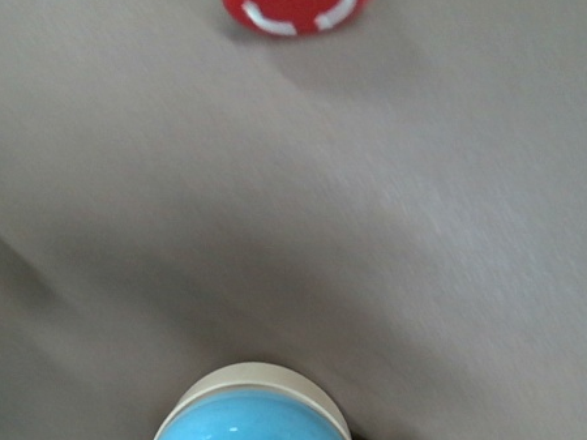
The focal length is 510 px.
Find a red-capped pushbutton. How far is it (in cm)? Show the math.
Location: (277, 4)
Edges: (225, 3), (364, 3)
Apparent size = 364 − 225 = 139 px
Physical size ≈ 3.5 cm
Distance = focal length × physical size / apparent size = 510 × 3.5 / 139 = 12.8 cm
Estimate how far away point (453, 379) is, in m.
0.146
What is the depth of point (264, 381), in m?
0.142
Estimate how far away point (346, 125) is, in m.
0.142
